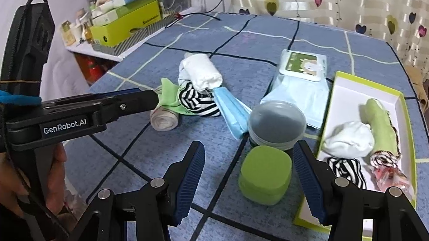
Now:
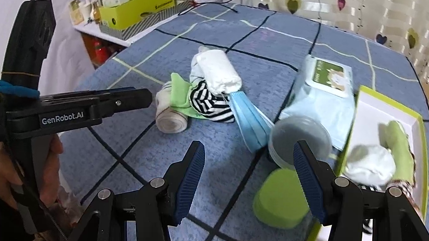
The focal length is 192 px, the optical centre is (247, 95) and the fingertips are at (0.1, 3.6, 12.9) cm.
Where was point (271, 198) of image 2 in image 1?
[257, 176]
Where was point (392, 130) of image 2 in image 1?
[370, 108]
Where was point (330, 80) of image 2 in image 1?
[302, 67]
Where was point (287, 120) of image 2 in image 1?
[263, 105]
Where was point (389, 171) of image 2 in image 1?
[367, 142]
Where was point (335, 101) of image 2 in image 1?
[308, 85]
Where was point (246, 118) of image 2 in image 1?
[229, 110]
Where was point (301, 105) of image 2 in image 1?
[276, 92]
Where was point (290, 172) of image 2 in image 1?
[270, 148]
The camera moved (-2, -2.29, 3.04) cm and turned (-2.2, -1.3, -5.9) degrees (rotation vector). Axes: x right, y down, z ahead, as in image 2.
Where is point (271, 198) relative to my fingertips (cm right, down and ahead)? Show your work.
In image 1: (257, 176)
Lens distortion: too large to triangulate
Depth ≈ 15.1 cm
Right of the camera ≈ 2.1 cm
Down from the camera ≈ 9.1 cm
From the fingertips = (right, down, depth) − fingertips = (2.1, 9.1, 15.1) − (0.1, 3.6, 12.9) = (2.0, 5.5, 2.2) cm
Is that point where the fingertips would close? no
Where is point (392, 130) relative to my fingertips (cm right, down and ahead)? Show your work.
In image 1: (370, 108)
Lens distortion: too large to triangulate
Depth ≈ 22.4 cm
Right of the camera ≈ 21.6 cm
Down from the camera ≈ 5.3 cm
From the fingertips = (right, down, depth) − fingertips = (21.6, 5.3, 22.4) − (0.1, 3.6, 12.9) = (21.5, 1.7, 9.5) cm
Is that point where the fingertips would close? no
